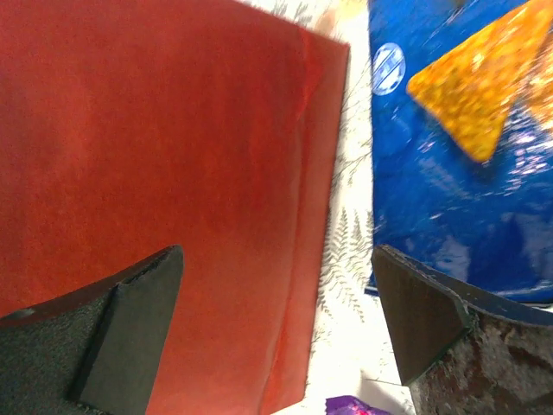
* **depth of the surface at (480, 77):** 16.9 cm
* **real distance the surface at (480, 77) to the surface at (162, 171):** 17.2 cm
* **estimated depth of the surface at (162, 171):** 18.2 cm
